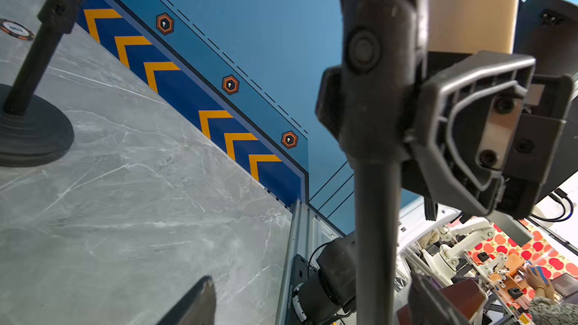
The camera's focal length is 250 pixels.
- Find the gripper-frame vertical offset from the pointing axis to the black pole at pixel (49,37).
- 2.6 inches up
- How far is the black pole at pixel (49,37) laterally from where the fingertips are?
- 10.3 inches to the left
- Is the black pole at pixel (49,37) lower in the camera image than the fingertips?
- nope
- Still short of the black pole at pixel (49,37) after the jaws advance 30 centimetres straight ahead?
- nope
